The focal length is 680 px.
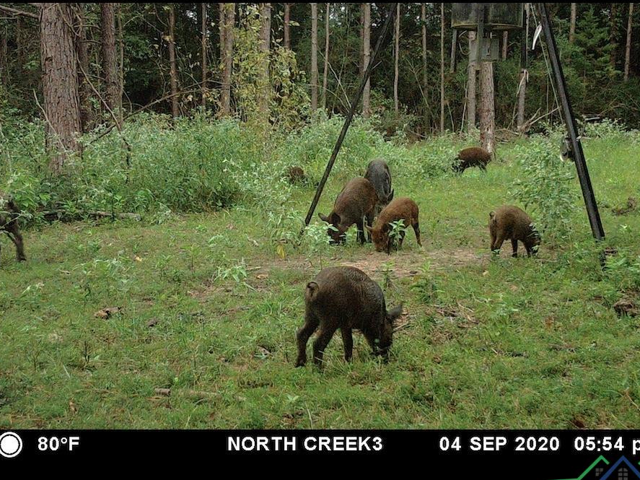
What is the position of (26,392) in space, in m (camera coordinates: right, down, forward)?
(-2.13, 1.10, 4.88)

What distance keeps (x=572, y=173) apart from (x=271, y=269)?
16.8 feet

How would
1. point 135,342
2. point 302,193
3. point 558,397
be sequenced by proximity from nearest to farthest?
point 558,397, point 135,342, point 302,193

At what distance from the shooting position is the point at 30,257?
9.06m

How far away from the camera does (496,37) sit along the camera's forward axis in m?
9.50

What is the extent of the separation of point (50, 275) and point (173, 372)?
3.60m

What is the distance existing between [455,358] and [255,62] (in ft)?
34.3

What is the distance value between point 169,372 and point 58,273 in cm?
360

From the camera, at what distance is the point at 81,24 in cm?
1493

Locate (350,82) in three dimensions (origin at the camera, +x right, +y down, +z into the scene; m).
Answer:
(1.62, -8.46, 36.87)

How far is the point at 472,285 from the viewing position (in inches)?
285

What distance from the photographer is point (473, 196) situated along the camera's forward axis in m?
13.3

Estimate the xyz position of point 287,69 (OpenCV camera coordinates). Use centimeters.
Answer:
(-71, -373, 1496)

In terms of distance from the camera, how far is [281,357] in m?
5.55

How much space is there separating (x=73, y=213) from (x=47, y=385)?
696 centimetres

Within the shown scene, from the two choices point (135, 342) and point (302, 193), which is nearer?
point (135, 342)

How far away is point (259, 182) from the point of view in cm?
978

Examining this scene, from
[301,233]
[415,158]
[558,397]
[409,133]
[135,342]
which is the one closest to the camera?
[558,397]

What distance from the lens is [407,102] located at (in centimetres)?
3858

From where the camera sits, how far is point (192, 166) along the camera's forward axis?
41.2ft

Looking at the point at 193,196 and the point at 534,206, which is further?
the point at 193,196

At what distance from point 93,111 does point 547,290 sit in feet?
51.2

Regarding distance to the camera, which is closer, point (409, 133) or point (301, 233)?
point (301, 233)
